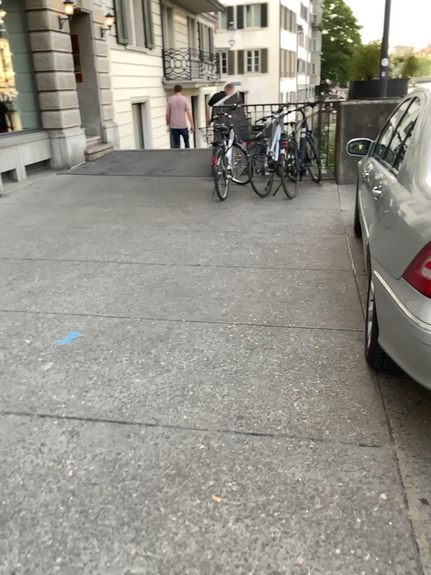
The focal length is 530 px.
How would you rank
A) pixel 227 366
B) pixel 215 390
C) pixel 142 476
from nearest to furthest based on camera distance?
pixel 142 476 → pixel 215 390 → pixel 227 366

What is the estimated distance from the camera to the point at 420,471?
6.84 feet

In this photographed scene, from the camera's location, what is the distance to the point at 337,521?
6.04ft

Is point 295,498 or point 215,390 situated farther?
point 215,390

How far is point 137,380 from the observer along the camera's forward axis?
9.01 ft

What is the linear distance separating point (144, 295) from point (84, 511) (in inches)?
82.0

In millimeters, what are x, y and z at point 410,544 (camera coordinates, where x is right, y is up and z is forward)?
(643, -844, 1751)

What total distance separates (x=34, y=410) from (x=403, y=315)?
1706 mm

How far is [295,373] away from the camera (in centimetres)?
279

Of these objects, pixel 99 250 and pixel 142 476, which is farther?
pixel 99 250

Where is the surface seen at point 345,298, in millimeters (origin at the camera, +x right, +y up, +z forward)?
(915, -76, 3751)

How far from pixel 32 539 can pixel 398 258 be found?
1693 mm

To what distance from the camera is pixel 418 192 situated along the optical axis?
2223 millimetres

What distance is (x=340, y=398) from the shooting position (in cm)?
256

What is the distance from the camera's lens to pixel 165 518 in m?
1.87

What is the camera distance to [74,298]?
12.5 feet

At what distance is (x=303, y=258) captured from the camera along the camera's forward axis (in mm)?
4582

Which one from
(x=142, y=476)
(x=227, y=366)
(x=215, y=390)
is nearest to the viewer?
(x=142, y=476)

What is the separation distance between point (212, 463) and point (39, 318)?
1.85m

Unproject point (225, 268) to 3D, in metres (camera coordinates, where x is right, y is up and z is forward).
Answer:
(0.08, 0.16, 4.37)

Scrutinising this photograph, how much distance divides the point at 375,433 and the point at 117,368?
136 centimetres

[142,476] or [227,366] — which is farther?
[227,366]

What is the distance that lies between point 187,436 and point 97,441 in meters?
0.39
